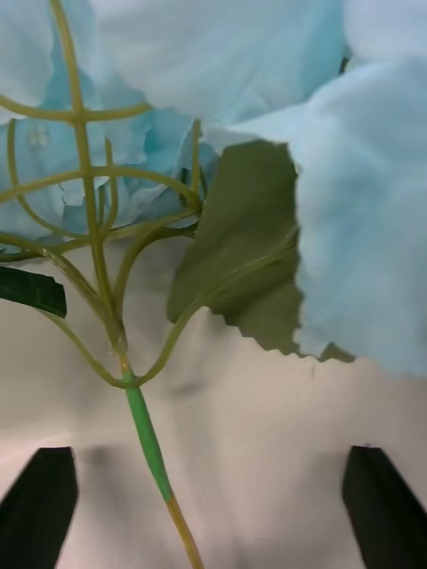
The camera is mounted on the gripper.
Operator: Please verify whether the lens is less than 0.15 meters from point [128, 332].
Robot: Yep
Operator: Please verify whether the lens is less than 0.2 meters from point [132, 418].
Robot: Yep
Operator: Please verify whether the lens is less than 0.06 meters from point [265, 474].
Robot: Nope
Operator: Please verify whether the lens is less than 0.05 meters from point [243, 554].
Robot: Nope
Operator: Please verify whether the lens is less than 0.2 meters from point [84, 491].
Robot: Yep
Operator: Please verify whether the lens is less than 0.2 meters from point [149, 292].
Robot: Yep
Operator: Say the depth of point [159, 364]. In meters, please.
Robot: ~0.116 meters
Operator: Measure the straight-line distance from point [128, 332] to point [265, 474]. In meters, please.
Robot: ~0.064 meters
